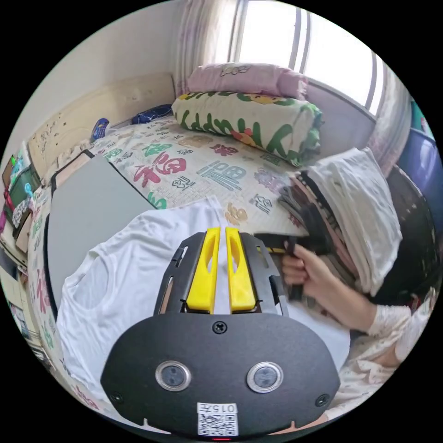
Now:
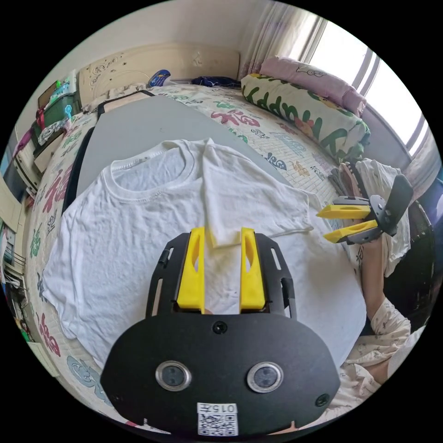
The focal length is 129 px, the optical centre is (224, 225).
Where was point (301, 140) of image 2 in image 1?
[240, 159]
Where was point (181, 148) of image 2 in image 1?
[102, 257]
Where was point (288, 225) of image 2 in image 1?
hidden
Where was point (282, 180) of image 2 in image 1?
hidden
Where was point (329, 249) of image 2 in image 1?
hidden
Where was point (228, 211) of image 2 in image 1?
hidden
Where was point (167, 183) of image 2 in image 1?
[103, 301]
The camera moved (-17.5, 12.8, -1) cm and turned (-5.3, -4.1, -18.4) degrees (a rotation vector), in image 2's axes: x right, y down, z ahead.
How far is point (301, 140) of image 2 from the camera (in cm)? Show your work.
In image 1: (240, 159)
Lens distortion: too large to triangulate
Depth ≈ 47.5 cm
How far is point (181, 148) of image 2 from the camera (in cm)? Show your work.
In image 1: (102, 257)
Lens distortion: too large to triangulate
Depth ≈ 24.0 cm
